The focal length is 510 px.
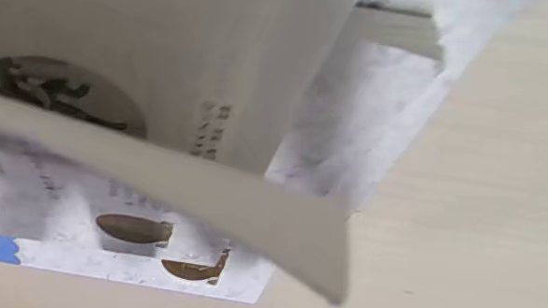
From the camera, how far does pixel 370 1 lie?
0.436ft

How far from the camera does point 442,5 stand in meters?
0.14

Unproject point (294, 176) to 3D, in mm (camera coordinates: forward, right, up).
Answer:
(191, 6, -8)

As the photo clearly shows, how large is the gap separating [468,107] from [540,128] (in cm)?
2.4

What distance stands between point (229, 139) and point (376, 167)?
0.168 feet

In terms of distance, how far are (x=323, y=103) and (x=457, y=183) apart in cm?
6.4

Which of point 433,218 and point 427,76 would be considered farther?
point 433,218

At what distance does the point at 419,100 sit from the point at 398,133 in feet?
0.05

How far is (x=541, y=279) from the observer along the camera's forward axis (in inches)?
9.99

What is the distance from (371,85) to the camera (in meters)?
0.15

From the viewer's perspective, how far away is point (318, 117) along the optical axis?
0.17 meters

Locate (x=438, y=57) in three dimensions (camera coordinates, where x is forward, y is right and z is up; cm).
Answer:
(14.7, 4.0, 2.4)

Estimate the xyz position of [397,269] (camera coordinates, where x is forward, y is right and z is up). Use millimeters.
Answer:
(252, 56, -54)

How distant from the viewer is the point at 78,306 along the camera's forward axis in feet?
1.06

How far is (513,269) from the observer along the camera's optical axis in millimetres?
246

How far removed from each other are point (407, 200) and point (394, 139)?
38 mm

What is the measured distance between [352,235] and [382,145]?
2.42 inches

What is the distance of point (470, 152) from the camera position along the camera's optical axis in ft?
0.59

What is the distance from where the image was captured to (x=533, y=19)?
0.459 ft
